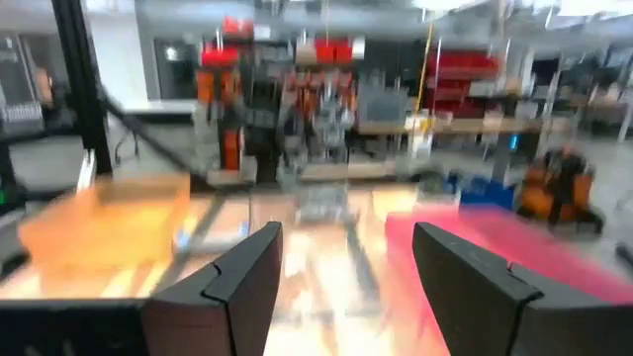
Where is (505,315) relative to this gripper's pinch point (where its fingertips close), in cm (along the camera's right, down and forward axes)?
(2.7, 0.8, -4.7)

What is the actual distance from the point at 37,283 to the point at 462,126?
263.2 centimetres

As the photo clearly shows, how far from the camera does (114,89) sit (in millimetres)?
4776

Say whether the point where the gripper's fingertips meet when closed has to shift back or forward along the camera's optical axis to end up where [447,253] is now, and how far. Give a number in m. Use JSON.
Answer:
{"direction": "back", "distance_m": 0.026}

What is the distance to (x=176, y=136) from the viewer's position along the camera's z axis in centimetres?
493.0

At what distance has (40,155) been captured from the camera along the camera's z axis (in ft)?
11.88

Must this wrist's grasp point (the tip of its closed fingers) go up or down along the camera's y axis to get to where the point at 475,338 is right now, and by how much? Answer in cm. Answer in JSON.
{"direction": "down", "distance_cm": 1.8}

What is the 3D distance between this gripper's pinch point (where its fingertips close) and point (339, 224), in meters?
0.50

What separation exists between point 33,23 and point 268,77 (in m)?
5.08

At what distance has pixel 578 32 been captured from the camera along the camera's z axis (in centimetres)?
469.7

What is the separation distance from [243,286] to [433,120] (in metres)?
2.69

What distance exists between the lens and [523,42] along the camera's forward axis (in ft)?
16.19

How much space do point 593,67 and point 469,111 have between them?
6.107 ft

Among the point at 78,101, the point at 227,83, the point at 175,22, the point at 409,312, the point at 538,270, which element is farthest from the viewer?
the point at 175,22

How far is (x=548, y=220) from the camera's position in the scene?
2.56 m

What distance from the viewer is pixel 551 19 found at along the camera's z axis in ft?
15.62

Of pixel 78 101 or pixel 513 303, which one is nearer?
pixel 513 303

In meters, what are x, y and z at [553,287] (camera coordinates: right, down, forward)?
(0.047, 0.021, 0.062)

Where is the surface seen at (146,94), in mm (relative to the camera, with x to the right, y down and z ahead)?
(-2604, -1305, 4840)

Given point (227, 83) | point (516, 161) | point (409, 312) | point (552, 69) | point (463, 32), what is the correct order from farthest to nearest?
point (463, 32) > point (552, 69) > point (516, 161) > point (227, 83) > point (409, 312)

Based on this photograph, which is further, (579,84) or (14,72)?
(579,84)

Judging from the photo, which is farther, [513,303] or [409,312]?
[409,312]

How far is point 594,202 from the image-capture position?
9.918 feet

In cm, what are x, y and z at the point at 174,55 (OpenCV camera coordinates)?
(-215.5, -187.0, 478.2)

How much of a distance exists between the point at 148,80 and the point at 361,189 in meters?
5.06

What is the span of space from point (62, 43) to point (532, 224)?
9.909ft

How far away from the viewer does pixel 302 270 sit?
0.46m
